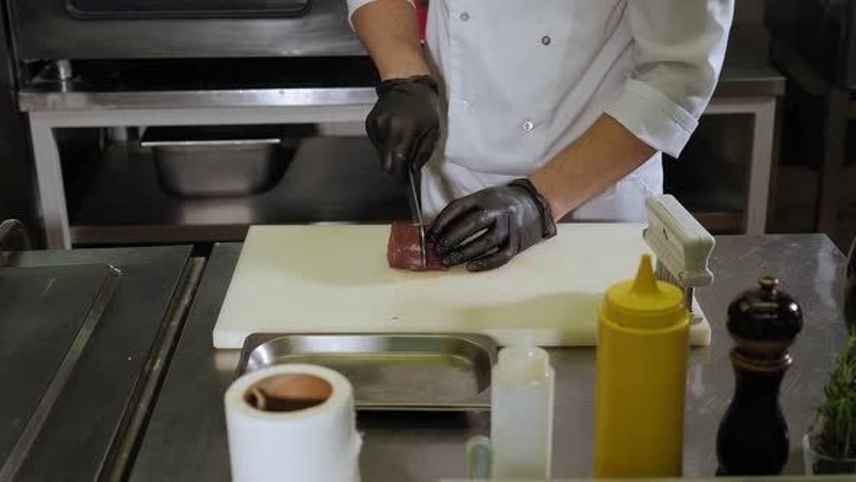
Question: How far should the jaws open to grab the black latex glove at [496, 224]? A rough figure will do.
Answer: Roughly 9 cm.

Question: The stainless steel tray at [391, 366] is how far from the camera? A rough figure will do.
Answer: Roughly 200 cm.

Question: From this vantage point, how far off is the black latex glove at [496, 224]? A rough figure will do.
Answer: Roughly 217 cm.

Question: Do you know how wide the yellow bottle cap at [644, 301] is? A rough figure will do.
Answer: Roughly 7 cm.

